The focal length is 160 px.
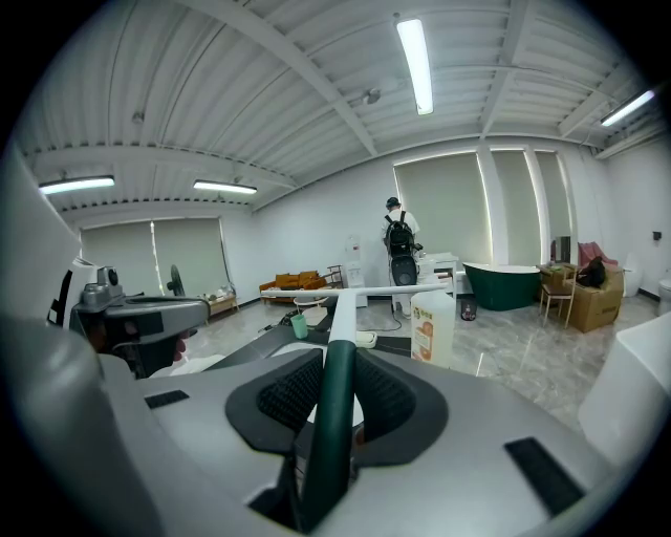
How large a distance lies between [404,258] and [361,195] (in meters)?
1.942

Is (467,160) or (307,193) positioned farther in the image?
(307,193)

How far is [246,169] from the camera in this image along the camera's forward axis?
237.8 centimetres

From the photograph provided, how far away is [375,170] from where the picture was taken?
2855 millimetres

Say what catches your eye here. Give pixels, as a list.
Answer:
- squeegee [333,420]

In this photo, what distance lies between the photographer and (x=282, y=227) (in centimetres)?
416.0

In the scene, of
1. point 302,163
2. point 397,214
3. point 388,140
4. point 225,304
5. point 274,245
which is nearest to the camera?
point 397,214

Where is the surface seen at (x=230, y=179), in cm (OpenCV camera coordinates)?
(-233.2, -192.5, 267.7)

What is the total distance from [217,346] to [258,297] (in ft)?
8.808

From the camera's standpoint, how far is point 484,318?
1.749 m

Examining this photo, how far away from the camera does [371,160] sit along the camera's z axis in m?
2.845

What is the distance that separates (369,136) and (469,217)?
7.435 ft

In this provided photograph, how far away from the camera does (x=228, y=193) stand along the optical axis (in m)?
3.286

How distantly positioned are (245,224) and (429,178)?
4.977 metres

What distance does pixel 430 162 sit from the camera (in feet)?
7.979

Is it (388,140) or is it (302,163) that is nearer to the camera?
(388,140)

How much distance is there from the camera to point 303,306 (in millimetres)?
2908

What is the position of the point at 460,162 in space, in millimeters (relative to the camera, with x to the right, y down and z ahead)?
(2225, -2029, 2181)
